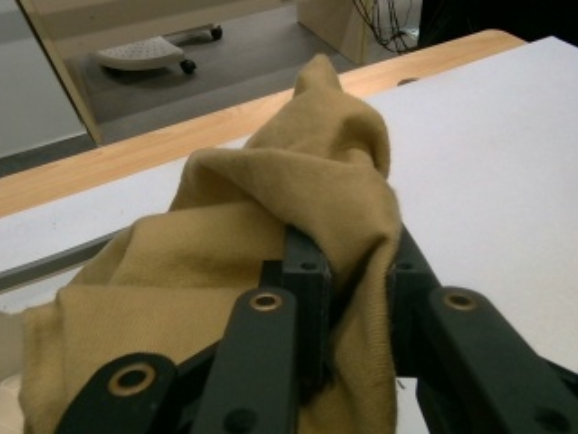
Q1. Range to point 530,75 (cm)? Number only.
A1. 52.5

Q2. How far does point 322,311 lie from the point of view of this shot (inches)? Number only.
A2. 3.3

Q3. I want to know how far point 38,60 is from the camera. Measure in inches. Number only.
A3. 47.6

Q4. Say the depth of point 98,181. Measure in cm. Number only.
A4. 44.1

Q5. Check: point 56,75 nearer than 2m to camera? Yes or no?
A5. Yes.

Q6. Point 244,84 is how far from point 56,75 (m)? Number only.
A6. 0.718

